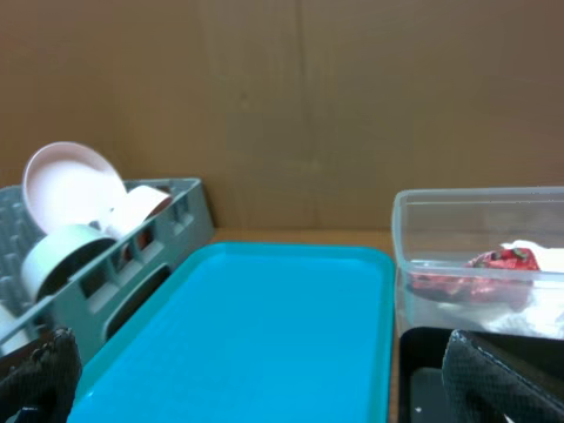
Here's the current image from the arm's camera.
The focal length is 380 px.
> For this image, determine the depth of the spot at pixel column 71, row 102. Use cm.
69.7 centimeters
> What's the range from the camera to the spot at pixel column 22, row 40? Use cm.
67.2 centimeters
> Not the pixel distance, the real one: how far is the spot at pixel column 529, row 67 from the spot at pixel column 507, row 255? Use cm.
26.1 centimeters
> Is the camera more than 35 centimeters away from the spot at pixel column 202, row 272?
yes
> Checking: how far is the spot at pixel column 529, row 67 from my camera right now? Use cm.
49.1 centimeters
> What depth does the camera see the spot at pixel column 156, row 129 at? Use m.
0.664 meters
